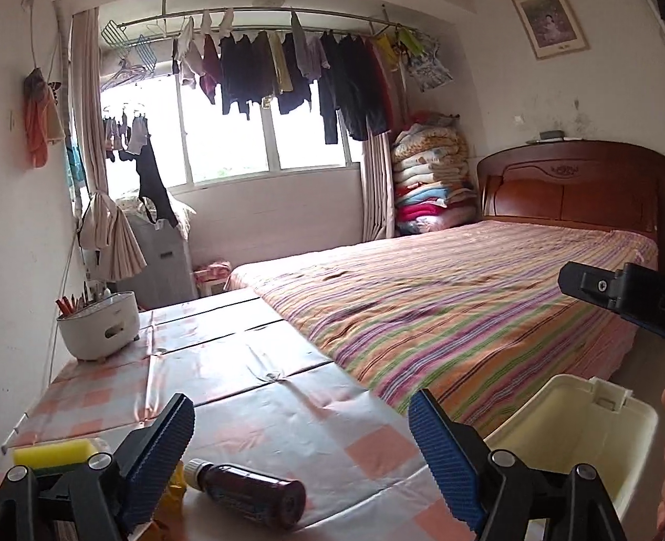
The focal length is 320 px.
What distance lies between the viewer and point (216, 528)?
0.187 m

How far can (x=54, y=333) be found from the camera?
32.62 inches

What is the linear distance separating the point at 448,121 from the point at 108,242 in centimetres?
284.6

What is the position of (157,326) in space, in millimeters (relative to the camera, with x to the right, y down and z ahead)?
(-469, 143, 765)

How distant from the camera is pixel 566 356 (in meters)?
0.511

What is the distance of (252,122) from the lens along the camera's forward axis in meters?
2.651

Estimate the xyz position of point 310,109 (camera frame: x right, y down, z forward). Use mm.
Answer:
(-152, -1307, 2381)

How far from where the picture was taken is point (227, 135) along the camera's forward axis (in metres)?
2.576

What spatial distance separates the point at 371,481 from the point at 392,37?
3159 mm

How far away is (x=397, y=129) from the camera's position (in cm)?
290.7

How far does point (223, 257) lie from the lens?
8.670ft

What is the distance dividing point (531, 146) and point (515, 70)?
24.98 inches

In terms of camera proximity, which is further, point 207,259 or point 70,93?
point 207,259

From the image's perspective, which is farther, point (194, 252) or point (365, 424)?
point (194, 252)

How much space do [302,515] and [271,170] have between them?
2877 mm

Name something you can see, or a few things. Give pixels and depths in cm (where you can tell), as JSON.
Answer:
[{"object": "striped bed", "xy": [459, 298], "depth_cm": 65.5}, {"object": "dark brown bottle", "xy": [255, 493], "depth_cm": 18.9}, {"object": "cream trash bin", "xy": [580, 440]}, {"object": "yellow sponge", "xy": [55, 451], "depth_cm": 16.4}, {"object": "checked table", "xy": [354, 425], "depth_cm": 32.1}]

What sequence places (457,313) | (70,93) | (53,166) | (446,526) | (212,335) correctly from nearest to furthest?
(446,526) < (457,313) < (212,335) < (53,166) < (70,93)

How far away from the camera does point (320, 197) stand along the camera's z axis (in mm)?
2981
